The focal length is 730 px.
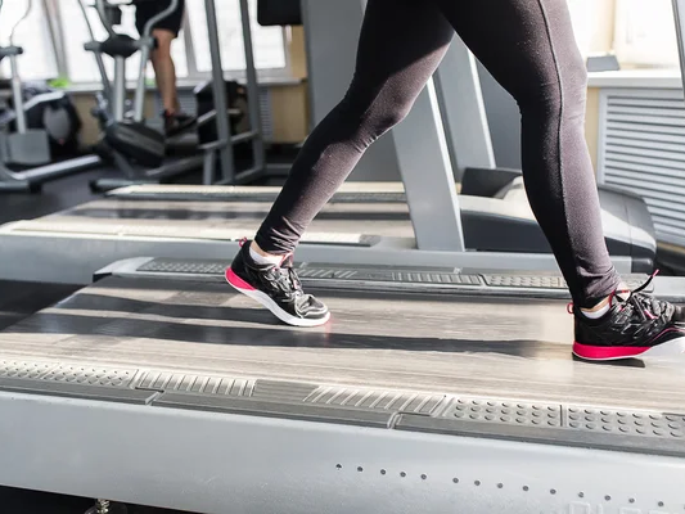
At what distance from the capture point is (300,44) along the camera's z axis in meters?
5.87

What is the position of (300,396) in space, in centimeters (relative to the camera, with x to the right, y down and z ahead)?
(-7, 22, 114)

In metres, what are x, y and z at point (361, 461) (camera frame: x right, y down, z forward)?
(0.03, 0.29, 1.04)

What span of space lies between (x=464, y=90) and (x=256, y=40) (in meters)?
3.89

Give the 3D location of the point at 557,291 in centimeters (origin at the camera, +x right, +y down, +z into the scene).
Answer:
(47, 8, 161)

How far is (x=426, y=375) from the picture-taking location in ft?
3.98

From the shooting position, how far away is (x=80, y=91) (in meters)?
6.56

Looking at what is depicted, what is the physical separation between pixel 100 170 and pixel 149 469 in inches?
183

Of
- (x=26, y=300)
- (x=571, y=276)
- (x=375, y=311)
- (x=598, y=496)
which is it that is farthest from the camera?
(x=26, y=300)

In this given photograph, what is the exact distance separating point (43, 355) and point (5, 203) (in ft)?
10.1

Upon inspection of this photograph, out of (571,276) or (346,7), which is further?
(346,7)

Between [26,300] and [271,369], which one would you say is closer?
[271,369]

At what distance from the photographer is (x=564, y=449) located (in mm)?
960

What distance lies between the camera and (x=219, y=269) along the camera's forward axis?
6.20 feet

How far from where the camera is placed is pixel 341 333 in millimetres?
1439

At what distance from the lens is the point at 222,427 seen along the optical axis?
1.09 meters

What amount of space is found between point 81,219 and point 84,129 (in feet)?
14.9

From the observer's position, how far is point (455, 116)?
2721mm

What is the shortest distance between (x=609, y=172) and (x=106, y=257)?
6.23 ft

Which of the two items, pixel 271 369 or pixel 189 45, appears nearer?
pixel 271 369

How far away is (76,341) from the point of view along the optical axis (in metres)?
1.45

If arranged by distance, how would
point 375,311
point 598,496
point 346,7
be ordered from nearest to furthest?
1. point 598,496
2. point 375,311
3. point 346,7

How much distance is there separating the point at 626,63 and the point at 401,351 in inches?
98.1
